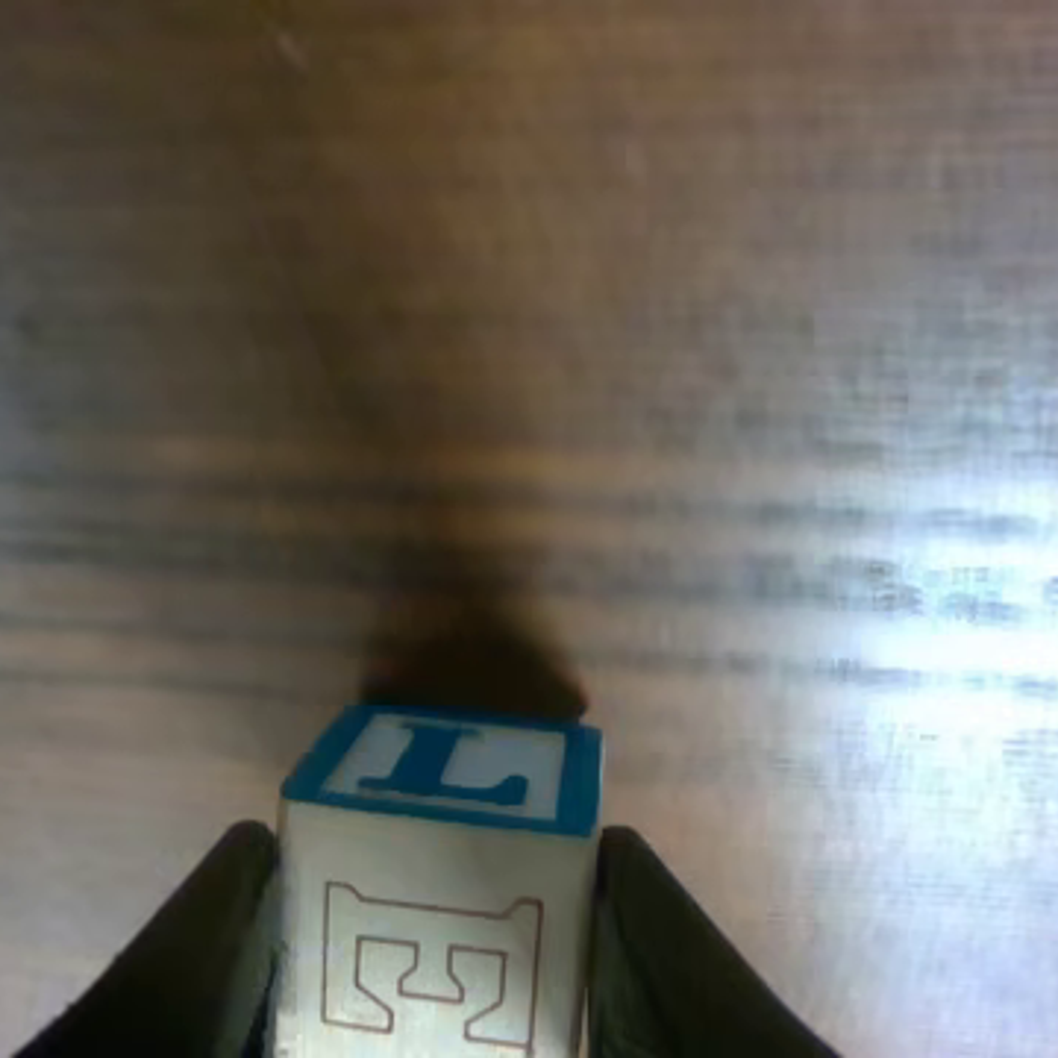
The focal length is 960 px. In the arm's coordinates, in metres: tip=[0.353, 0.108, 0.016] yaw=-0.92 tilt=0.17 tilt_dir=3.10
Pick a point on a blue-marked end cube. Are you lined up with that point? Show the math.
Blue-marked end cube: pixel (448, 765)
Where the gripper would land: (427, 876)
Error right in the image ~ 0.001 m
Error up in the image ~ 0.008 m
Image right, in the arm's axes = (cos(yaw), sin(yaw)) = (cos(-0.92), sin(-0.92)) = (0.606, -0.796)
Image up, in the arm's axes = (-sin(yaw), cos(yaw)) = (0.796, 0.606)
Move = error right * image right + error up * image up = 0.001 * (0.606, -0.796) + 0.008 * (0.796, 0.606) = (0.007, 0.004) m
Goal = tip + move = (0.353, 0.108) + (0.007, 0.004) = (0.360, 0.112) m
Distance to move = sqrt(0.007**2 + 0.004**2) = 0.008 m
Lined up (within 0.02 m)? 0.008 < 0.02, so yes
